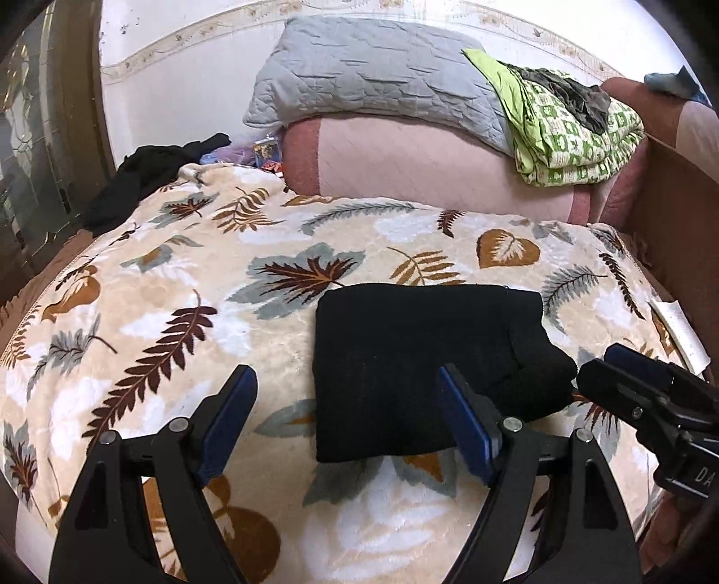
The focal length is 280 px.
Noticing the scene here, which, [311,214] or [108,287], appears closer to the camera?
[108,287]

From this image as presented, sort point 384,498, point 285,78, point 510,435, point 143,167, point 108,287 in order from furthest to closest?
point 143,167
point 285,78
point 108,287
point 384,498
point 510,435

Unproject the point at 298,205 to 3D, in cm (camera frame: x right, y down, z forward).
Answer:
(-8.9, -16.8, 50.2)

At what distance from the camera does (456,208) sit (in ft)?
1.79

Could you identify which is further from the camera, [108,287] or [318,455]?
[108,287]

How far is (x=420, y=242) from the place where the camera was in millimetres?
395

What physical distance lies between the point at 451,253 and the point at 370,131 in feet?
1.06

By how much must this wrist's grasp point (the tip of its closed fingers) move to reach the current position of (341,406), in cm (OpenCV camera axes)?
(-0.2, 4.0, 4.3)

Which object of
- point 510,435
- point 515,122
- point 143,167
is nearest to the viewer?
point 510,435

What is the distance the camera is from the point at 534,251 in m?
0.39

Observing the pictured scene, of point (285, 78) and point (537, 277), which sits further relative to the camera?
point (285, 78)

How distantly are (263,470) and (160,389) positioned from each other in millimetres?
122

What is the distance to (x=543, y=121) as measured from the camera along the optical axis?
0.36m

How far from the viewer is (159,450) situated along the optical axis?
5.6cm

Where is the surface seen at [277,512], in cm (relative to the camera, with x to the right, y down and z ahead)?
(-4.5, 14.6, 13.8)

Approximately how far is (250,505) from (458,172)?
0.62 metres

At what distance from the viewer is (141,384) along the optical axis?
0.20 meters

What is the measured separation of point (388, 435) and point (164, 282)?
0.991ft

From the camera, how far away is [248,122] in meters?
0.49

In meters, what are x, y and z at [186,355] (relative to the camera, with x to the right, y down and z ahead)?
(-0.154, 0.060, 0.232)

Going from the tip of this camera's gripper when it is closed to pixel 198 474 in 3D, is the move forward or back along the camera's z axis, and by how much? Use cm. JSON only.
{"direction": "back", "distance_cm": 7.5}

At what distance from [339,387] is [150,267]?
0.28m

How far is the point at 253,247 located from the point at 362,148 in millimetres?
318

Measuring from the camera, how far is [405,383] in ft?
0.60

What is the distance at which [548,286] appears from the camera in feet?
1.06

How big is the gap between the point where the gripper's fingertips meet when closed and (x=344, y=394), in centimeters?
6.0

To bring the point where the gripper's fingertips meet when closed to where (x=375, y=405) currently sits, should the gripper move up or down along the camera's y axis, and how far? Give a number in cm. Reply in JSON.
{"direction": "down", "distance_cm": 3.9}
